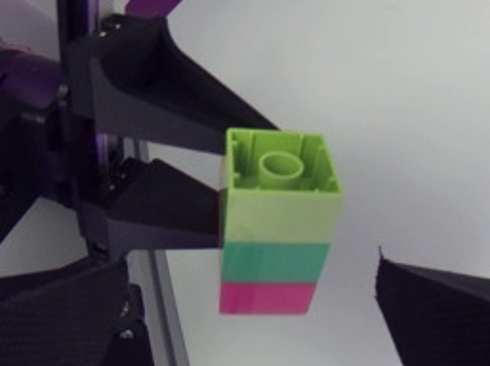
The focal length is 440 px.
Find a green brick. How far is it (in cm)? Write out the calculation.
Location: (271, 264)
Edge pixels: (224, 262), (325, 262)
Apparent size = 325 - 224 = 101 px
Real size ≈ 3.1 cm
Depth = focal length * real size / apparent size = 440 * 3.1 / 101 = 13.5 cm
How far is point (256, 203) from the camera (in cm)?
11.7
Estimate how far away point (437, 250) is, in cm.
24.7
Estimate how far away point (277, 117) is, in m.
0.399
